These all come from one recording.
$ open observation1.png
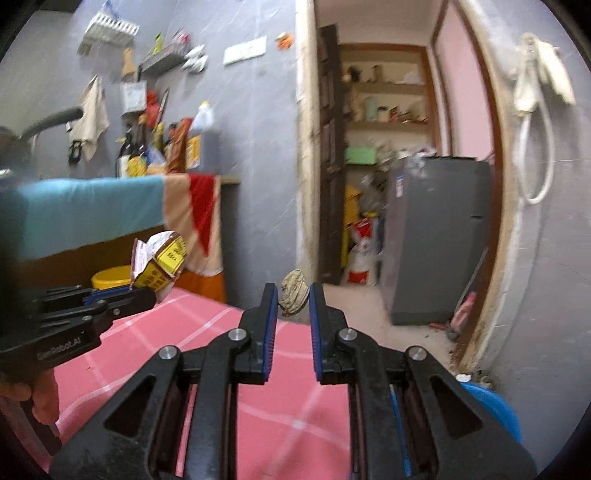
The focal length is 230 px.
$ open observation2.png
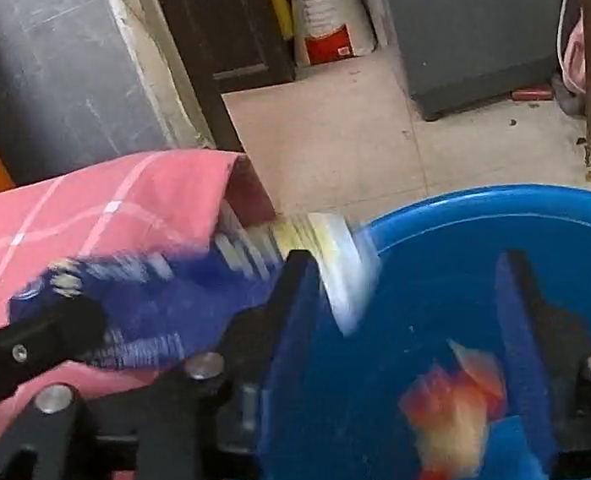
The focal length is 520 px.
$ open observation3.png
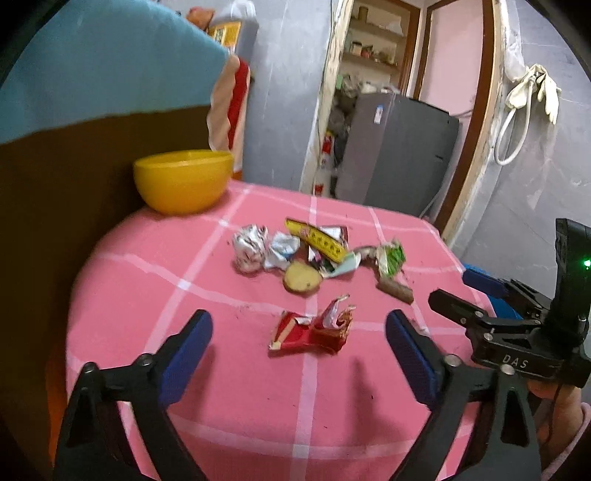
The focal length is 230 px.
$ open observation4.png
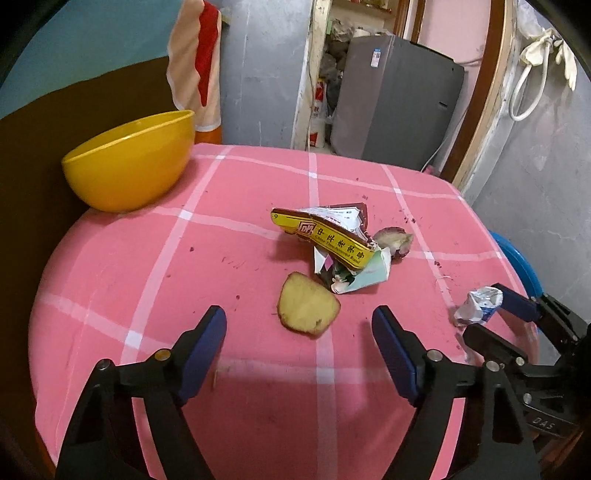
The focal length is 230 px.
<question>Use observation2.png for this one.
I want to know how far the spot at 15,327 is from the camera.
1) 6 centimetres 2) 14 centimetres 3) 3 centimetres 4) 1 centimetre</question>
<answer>2)</answer>
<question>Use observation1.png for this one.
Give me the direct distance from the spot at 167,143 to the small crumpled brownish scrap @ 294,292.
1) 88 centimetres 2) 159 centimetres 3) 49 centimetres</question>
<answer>1)</answer>
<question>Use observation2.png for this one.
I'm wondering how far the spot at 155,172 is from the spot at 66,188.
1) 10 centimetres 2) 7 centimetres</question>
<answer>1)</answer>
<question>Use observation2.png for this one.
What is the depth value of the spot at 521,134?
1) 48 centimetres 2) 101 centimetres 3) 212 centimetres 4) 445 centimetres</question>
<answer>2)</answer>
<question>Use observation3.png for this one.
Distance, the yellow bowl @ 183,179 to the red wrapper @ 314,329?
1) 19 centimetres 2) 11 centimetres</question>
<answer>1)</answer>
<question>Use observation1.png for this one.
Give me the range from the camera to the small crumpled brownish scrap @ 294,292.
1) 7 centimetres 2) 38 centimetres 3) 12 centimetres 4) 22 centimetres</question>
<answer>3)</answer>
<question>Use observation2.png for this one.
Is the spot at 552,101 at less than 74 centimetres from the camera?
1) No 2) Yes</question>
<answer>1)</answer>
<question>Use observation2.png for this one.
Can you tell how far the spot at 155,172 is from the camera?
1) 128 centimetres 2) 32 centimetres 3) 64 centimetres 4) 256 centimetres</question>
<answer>2)</answer>
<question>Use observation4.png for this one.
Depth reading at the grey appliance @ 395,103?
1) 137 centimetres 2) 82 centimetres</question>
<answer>2)</answer>
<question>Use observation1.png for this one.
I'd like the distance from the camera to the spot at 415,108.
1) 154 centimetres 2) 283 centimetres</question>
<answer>1)</answer>
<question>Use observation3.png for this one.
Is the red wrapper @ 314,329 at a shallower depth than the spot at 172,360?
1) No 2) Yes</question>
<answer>1)</answer>
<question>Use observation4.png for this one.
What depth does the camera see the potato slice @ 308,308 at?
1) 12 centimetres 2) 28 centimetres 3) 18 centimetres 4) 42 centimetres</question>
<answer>1)</answer>
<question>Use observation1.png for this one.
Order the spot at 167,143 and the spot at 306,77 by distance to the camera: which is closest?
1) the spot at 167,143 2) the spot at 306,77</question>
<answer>2)</answer>
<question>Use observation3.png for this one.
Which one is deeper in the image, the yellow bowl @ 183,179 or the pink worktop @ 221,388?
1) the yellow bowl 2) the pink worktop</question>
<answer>1)</answer>
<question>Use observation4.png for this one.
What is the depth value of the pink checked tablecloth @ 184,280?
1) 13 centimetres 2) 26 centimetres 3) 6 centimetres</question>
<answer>1)</answer>
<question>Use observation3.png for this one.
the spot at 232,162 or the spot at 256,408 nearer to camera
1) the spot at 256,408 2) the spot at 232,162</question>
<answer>1)</answer>
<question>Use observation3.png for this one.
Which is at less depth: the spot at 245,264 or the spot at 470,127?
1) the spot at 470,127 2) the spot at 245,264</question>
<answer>2)</answer>
